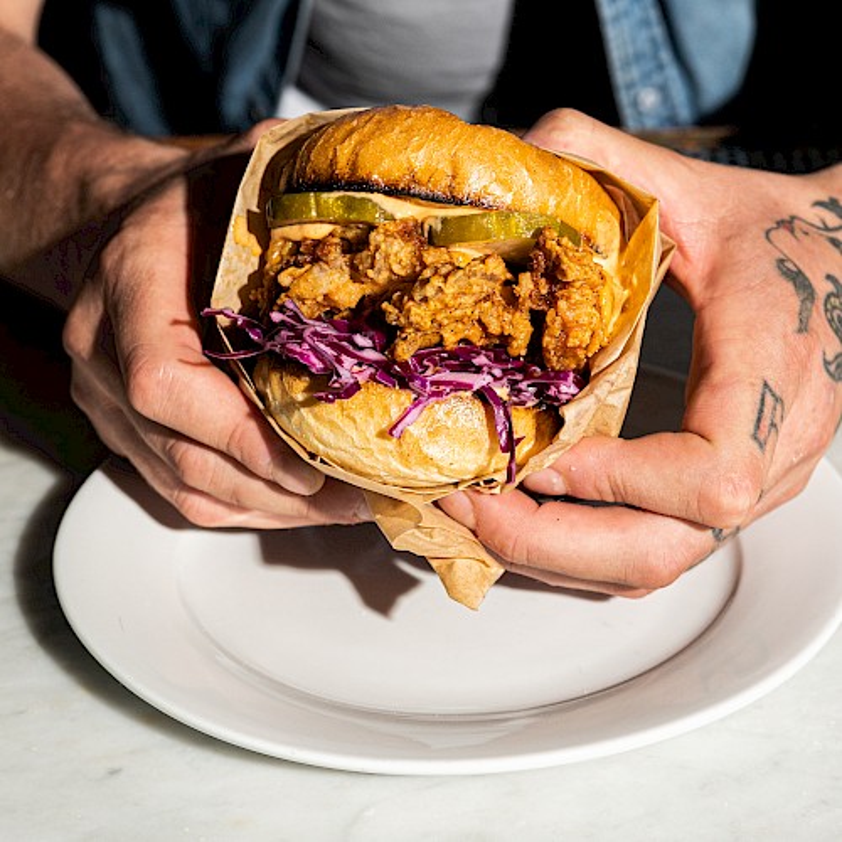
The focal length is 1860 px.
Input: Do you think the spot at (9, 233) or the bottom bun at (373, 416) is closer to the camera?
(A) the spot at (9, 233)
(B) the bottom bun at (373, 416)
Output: (B) the bottom bun at (373, 416)
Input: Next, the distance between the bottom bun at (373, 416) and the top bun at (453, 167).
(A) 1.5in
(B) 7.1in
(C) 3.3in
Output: (C) 3.3in
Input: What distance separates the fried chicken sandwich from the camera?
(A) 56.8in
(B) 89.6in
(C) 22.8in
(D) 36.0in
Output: (C) 22.8in
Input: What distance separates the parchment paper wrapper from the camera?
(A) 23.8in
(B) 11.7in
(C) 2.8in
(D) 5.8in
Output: (A) 23.8in
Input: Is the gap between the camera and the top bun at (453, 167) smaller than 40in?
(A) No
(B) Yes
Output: (B) Yes
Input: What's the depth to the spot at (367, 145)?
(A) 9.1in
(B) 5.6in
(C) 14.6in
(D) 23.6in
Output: (D) 23.6in
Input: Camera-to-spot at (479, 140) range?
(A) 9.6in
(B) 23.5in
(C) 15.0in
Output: (B) 23.5in
